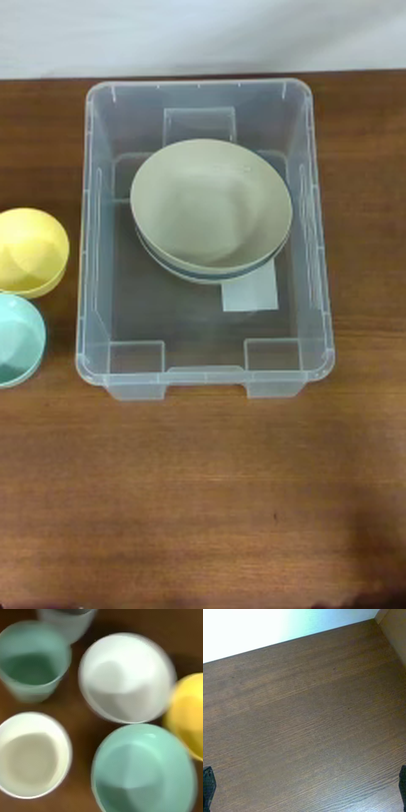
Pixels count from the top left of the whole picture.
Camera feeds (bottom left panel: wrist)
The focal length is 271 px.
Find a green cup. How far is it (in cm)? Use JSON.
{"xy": [31, 660], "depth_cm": 34.4}
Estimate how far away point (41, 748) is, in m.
0.33
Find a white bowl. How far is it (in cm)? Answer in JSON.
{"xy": [126, 676], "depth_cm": 38.4}
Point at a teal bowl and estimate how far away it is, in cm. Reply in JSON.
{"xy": [144, 778], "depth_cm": 34.1}
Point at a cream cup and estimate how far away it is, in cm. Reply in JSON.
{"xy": [29, 754], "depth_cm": 32.4}
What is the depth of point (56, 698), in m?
0.35
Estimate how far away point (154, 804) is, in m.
0.33
